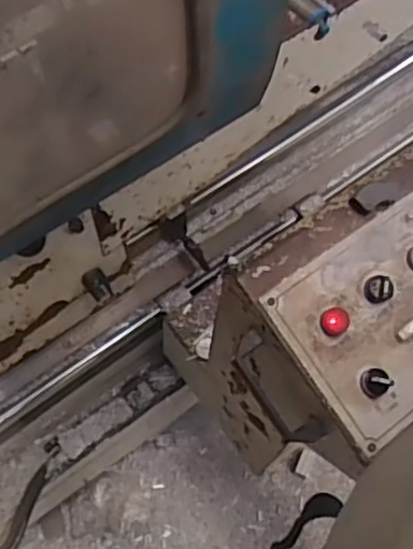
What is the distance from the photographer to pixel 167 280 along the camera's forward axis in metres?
1.127

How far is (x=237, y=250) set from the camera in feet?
3.889

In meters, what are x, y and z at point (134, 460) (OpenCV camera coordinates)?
(-0.147, 0.384, 1.442)

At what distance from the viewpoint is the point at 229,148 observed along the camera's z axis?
2.889ft

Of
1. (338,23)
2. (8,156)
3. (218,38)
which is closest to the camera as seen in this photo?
(218,38)

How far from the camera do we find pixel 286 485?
1.420m

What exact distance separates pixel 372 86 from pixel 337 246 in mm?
584

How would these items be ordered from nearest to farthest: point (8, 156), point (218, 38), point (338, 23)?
1. point (218, 38)
2. point (8, 156)
3. point (338, 23)

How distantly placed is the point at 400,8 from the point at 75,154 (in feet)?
1.522

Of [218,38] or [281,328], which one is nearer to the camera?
[218,38]

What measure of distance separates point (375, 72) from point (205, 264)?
18.23 inches

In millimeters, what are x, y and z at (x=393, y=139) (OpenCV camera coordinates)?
(339, -245, 1295)

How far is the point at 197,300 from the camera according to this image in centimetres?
112.6

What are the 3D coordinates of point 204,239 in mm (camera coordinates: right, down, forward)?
(-3, -56, 1135)

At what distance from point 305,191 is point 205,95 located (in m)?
0.682

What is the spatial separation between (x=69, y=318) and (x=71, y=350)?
152 mm

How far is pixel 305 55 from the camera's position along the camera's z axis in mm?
843

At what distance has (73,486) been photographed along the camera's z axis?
1.307 meters

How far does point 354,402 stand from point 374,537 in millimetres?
348

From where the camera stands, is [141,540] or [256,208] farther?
[141,540]

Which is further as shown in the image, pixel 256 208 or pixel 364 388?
pixel 256 208

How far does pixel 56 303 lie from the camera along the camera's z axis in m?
0.908

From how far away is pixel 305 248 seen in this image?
2.465ft
